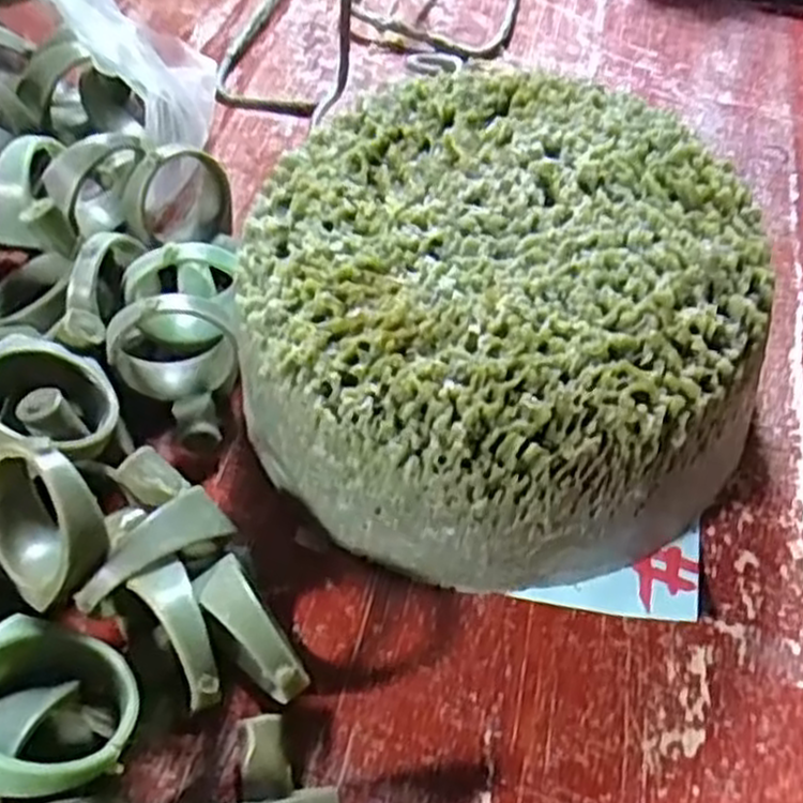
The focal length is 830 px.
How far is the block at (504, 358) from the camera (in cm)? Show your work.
Endpoints: (235, 304), (774, 304)
Real size ≈ 11.1 cm
Apparent size = 774 - 235 = 539 px
Depth = focal length · real size / apparent size = 830 · 11.1 / 539 = 17.1 cm
